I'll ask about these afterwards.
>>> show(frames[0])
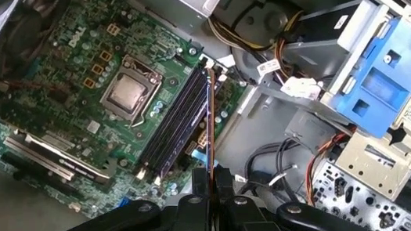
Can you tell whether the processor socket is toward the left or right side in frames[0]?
left
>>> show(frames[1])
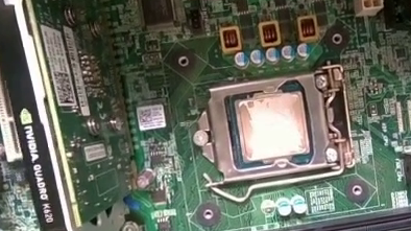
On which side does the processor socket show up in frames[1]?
right
